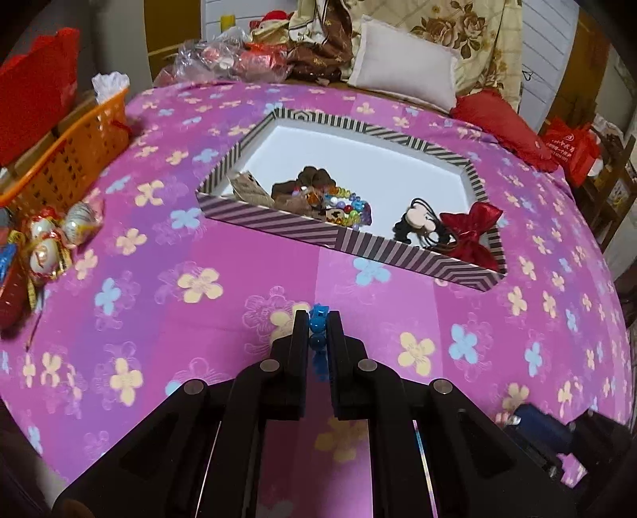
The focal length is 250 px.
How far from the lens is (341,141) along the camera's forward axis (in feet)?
1.152

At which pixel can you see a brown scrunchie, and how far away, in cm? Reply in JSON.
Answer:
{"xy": [315, 179], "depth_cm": 26.5}

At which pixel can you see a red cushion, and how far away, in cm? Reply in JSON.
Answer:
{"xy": [502, 124], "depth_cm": 52.1}

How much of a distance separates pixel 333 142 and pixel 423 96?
606 mm

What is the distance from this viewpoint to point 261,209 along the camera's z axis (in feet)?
0.694

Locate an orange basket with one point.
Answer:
[68,155]

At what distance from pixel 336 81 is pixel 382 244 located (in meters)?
0.776

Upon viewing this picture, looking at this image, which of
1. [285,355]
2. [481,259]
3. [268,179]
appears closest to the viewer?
[285,355]

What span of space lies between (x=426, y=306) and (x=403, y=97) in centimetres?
78.2

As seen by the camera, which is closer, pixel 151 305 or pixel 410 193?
pixel 151 305

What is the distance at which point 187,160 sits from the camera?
309 millimetres

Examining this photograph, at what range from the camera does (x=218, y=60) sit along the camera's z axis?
1.948 feet

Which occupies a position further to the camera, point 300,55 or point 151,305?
point 300,55

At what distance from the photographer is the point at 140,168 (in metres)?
0.297

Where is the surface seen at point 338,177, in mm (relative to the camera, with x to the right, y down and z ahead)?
(30, -106, 300)

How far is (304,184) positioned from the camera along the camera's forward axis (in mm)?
254

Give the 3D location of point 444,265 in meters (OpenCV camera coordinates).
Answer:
(0.122, 0.005, 0.208)

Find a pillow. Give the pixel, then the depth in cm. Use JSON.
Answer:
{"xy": [402, 76], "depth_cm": 62.9}

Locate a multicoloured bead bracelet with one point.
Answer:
(346, 207)

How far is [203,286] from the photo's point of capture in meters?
0.203

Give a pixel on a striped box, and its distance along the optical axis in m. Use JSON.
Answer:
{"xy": [418, 255], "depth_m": 0.207}

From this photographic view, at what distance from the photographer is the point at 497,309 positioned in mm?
214

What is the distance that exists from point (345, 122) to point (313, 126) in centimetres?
5.2
